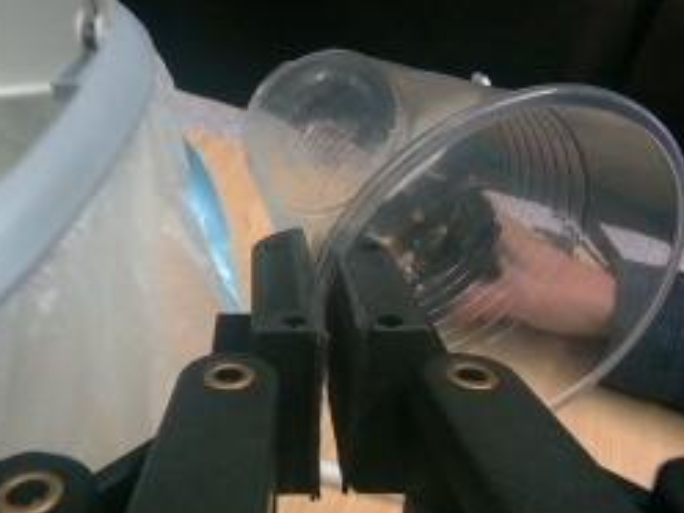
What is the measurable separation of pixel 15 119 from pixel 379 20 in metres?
1.189

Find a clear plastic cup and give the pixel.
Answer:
(514, 208)

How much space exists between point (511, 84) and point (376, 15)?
0.312 metres

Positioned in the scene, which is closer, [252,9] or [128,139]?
[128,139]

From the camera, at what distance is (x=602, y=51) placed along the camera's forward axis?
1186mm

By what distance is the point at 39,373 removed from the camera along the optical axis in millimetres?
110

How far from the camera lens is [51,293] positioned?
0.352ft

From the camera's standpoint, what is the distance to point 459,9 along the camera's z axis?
1.222 meters

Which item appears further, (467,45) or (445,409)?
(467,45)

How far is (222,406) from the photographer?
6.6 centimetres

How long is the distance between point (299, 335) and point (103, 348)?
0.229 feet

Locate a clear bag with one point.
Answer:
(48, 387)

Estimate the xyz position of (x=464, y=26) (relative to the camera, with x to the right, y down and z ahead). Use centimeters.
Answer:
(23.8, -45.7, 123.5)

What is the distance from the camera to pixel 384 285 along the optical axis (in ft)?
0.306

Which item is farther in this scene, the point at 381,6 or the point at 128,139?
the point at 381,6

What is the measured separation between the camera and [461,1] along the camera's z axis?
1.213 m

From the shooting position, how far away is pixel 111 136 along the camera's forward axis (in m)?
0.131

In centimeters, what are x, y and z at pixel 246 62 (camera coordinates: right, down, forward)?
(-23.4, -47.3, 144.2)

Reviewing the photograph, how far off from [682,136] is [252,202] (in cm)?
102.7
